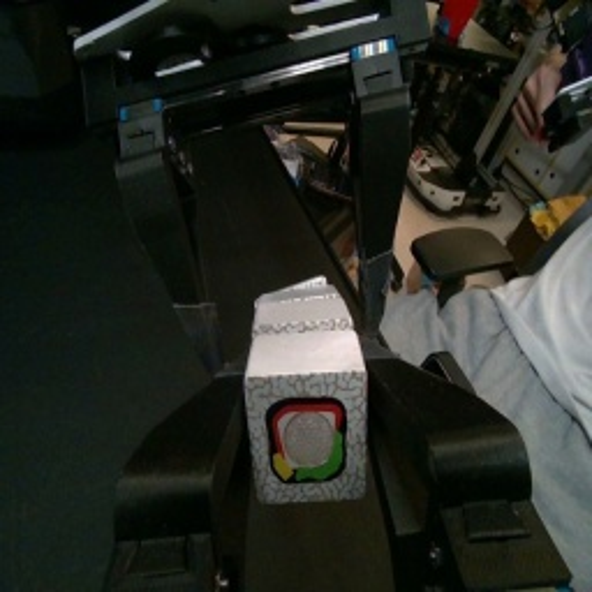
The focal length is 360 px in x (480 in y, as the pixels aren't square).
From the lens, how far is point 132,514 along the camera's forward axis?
0.226ft

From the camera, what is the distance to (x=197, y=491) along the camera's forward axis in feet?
0.229

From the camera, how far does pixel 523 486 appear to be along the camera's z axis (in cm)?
7.2

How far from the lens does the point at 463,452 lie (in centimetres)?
7.3

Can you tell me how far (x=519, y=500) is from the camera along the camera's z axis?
0.236 feet

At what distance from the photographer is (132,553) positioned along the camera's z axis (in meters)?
0.069

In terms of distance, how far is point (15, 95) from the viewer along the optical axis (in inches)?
13.91

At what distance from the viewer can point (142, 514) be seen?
69 mm
